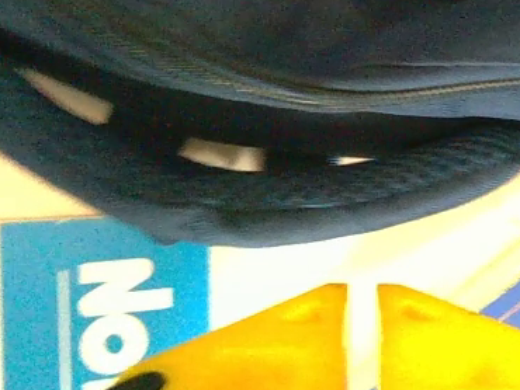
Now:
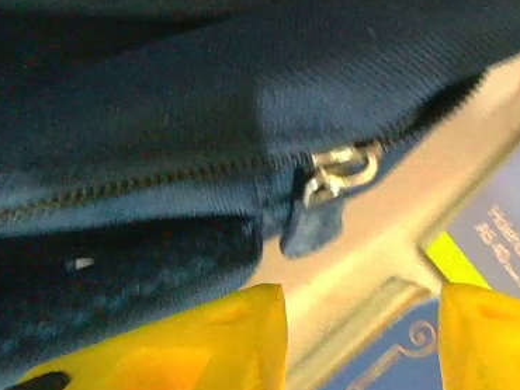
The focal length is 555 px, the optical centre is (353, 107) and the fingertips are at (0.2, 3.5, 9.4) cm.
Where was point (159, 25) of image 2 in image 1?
out of view
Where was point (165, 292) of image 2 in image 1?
[473, 173]
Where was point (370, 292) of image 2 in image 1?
out of view
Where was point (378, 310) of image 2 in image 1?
out of view
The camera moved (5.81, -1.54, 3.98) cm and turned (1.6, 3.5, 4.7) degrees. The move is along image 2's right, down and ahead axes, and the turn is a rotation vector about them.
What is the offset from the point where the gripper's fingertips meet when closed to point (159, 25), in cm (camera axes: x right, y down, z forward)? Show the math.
Match in image 1: out of view, so can't triangulate
Depth by eye ~ 9.5 cm
Right of the camera = (x - centre x) * depth / focal length = (159 - 353) * 9.5 / 555 = -3.3 cm
Down from the camera = (y - centre y) * depth / focal length = (25 - 107) * 9.5 / 555 = -1.4 cm
From the fingertips = (right, down, depth) - fingertips = (-3.3, -1.4, 9.5) - (0.2, 3.5, 9.4) = (-3.5, -4.9, 0.1) cm
If I closed now, would that point be between the fingertips? no
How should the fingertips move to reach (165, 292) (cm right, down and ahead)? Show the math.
Match in image 1: (473, 173)
Lens distortion: small
Corrected for the turn = (473, 173) rotated by (-1.6, -3.5, -4.7) degrees = (444, 179)
Shift in x = 444 - 165 = 279 px
Pixels from centre = 444 - 353 = 91 px
Depth = (focal length * move right - pixels from centre * move ahead) / shift = (555 * 5.81 - 91 * 3.98) / 279 = (3224.55 - 362.18) / 279 = 2862.37 / 279 = 10.3 cm
Right of the camera = (x - centre x) * depth / focal length = (165 - 353) * 10.3 / 555 = -3.5 cm
Down from the camera = (y - centre y) * depth / focal length = (292 - 107) * 10.3 / 555 = 3.4 cm
From the fingertips = (right, down, depth) - fingertips = (-3.5, 3.4, 10.3) - (0.2, 3.5, 9.4) = (-3.7, -0.1, 0.9) cm
If I closed now, would that point be between the fingertips? maybe
